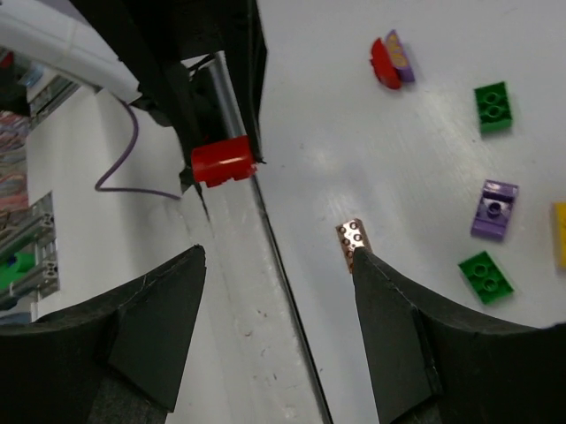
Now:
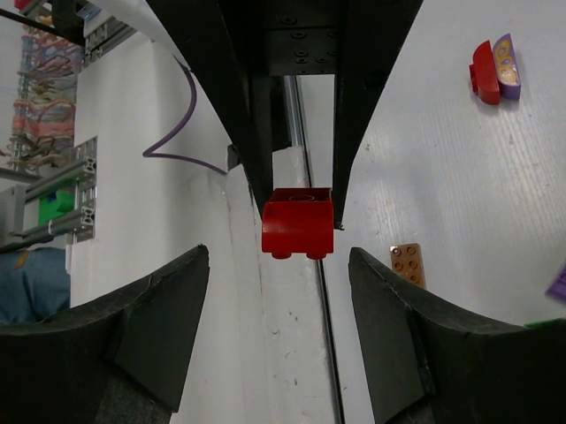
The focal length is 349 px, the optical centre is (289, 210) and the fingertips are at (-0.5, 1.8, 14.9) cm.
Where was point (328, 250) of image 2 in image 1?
[250, 172]
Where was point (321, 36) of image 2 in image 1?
[203, 9]
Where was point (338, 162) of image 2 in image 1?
[241, 108]
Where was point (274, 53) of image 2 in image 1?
[181, 38]
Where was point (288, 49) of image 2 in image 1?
[188, 30]
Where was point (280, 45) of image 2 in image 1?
[181, 27]
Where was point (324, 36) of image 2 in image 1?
[204, 8]
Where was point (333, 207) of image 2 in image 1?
[248, 141]
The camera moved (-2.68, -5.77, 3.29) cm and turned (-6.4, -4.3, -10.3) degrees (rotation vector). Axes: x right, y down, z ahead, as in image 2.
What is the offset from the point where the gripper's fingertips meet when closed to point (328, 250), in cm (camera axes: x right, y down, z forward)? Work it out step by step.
In image 1: (250, 172)
Lens distortion: small
Without the rotation = (250, 172) rotated by (6.4, 4.3, 10.3) degrees = (287, 128)
Parallax in y = 128 - 250 = -122 px
Pixels from centre = 128 - 210 = -82 px
Depth = (focal length * move down - pixels from centre * move ahead) / parallax = (349 * (-5.77) - (-82) * 3.29) / (-122) = (-2013.73 - (-269.78)) / (-122) = -1743.95 / (-122) = 14.3 cm
Right of the camera = (x - centre x) * depth / focal length = (328 - 289) * 14.3 / 349 = 1.6 cm
Down from the camera = (y - centre y) * depth / focal length = (250 - 210) * 14.3 / 349 = 1.6 cm
Offset = (right, down, depth) - fingertips = (1.6, 1.6, 14.3) - (-0.5, 1.8, 14.9) = (2.1, -0.2, -0.6) cm
Between the fingers? maybe
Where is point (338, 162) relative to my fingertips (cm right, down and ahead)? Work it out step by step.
In image 1: (241, 108)
Lens distortion: small
Without the rotation = (241, 108) rotated by (6.4, 4.3, 10.3) degrees = (289, 60)
Parallax in y = 60 - 162 = -102 px
Pixels from centre = 60 - 210 = -150 px
Depth = (focal length * move down - pixels from centre * move ahead) / parallax = (349 * (-5.77) - (-150) * 3.29) / (-102) = (-2013.73 - (-493.5)) / (-102) = -1520.23 / (-102) = 14.9 cm
Right of the camera = (x - centre x) * depth / focal length = (338 - 289) * 14.9 / 349 = 2.1 cm
Down from the camera = (y - centre y) * depth / focal length = (162 - 210) * 14.9 / 349 = -2.0 cm
Offset = (right, down, depth) - fingertips = (2.1, -2.0, 14.9) - (-0.5, 1.8, 14.9) = (2.6, -3.8, 0.0) cm
Between the fingers? no
